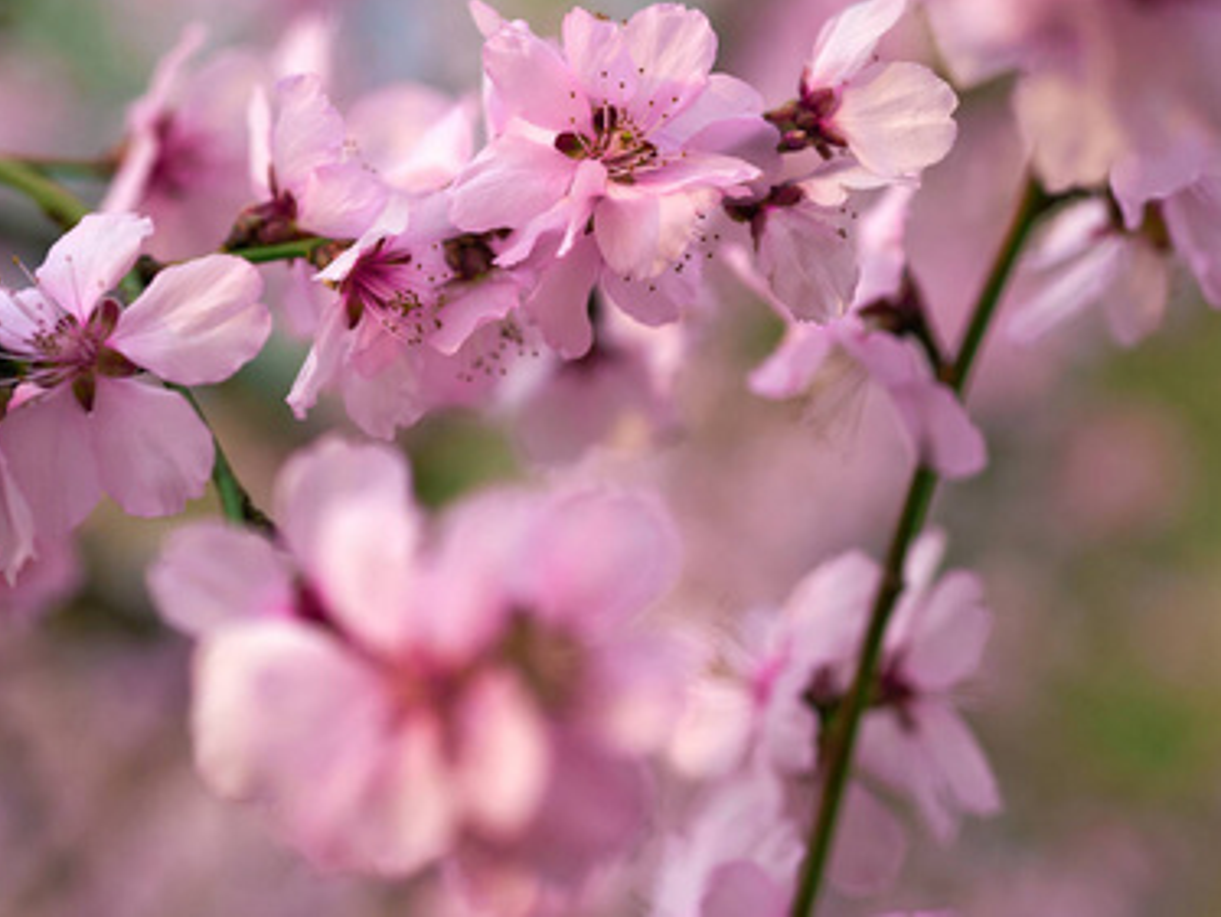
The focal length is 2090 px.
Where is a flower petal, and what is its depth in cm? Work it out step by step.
Location: (197, 321)
Endpoints: (119, 350), (259, 295)
Size in the image = √((259 − 119)² + (350 − 295)²) = 150 px
True size ≈ 1.8 cm
Depth = focal length × true size ÷ size in the image = 2090 × 1.8 ÷ 150 = 25.1 cm
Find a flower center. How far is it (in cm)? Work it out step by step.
Location: (612, 145)
Endpoints: (559, 135), (657, 158)
Size in the image = √((657 − 559)² + (158 − 135)²) = 101 px
True size ≈ 1.2 cm
Depth = focal length × true size ÷ size in the image = 2090 × 1.2 ÷ 101 = 24.8 cm
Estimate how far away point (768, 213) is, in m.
0.255
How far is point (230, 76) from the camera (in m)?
0.335
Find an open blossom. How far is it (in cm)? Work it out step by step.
Location: (426, 670)
Endpoints: (164, 611), (661, 722)
Size in the image = √((661 − 164)² + (722 − 611)²) = 509 px
True size ≈ 4.9 cm
Depth = focal length × true size ÷ size in the image = 2090 × 4.9 ÷ 509 = 20.1 cm
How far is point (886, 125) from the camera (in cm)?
25.2
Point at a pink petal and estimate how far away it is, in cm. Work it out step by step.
Location: (288, 729)
Endpoints: (236, 628), (341, 853)
Size in the image = √((341 − 236)² + (853 − 628)²) = 248 px
True size ≈ 2.4 cm
Depth = focal length × true size ÷ size in the image = 2090 × 2.4 ÷ 248 = 20.2 cm
